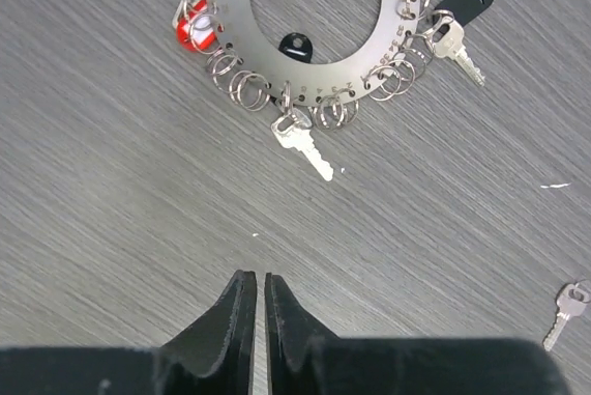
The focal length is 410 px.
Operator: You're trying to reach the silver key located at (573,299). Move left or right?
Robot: right
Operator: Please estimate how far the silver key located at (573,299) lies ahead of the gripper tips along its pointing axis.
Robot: roughly 7.0 cm
